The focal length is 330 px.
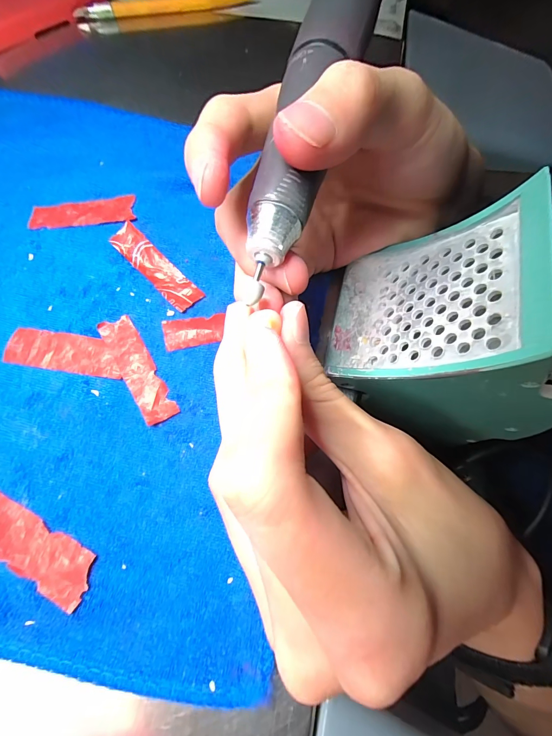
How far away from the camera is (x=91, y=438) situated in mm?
150

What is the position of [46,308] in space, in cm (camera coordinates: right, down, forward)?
(-11.9, -3.1, 17.0)

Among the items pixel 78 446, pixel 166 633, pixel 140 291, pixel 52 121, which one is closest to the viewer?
pixel 166 633

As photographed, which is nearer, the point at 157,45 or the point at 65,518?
the point at 65,518

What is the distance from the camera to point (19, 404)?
154 mm

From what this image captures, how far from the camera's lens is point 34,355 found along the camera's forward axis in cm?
16.1

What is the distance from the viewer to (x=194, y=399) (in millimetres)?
158

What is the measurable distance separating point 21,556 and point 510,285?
0.710 feet

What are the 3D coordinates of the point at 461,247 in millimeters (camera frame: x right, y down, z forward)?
(82, -53, 145)

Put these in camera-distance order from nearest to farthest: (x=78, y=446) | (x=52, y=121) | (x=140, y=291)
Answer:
(x=78, y=446) < (x=140, y=291) < (x=52, y=121)

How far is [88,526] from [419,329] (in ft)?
0.542

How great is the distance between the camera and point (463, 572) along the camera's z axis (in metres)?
0.093

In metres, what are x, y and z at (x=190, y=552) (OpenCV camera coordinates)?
(-0.036, 0.077, 0.137)

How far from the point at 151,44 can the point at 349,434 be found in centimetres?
36.9

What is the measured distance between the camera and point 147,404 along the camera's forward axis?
0.154m

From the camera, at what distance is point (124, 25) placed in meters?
0.265

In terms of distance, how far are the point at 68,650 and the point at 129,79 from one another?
41.8 centimetres

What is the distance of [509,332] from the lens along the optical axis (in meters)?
0.115

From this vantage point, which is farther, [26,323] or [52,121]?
[52,121]

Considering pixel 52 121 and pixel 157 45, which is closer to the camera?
pixel 52 121

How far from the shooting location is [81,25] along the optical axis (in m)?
0.262

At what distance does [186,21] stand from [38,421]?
0.334 meters

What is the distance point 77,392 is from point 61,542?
0.064 metres
